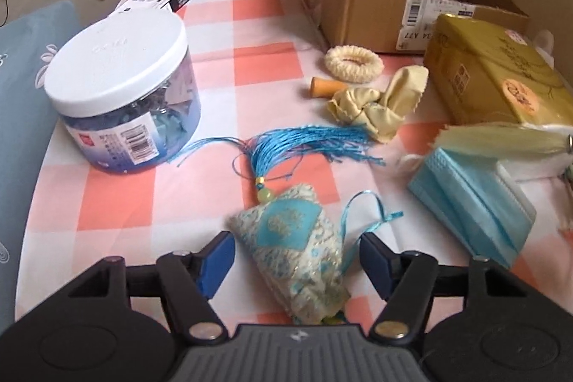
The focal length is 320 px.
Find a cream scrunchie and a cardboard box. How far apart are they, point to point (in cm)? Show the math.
Cream scrunchie: at (353, 64), depth ≈ 24.0 cm
Cardboard box: at (381, 1), depth ≈ 22.8 cm
Offset across the image ≈ 5.9 cm
Depth offset = 24.0 - 22.8 = 1.2 cm
Total distance = sqrt(offset across the image^2 + depth offset^2) = sqrt(5.9^2 + 1.2^2) = 6.0 cm
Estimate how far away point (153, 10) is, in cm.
18.8
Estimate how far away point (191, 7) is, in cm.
33.1
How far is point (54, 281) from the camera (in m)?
0.139
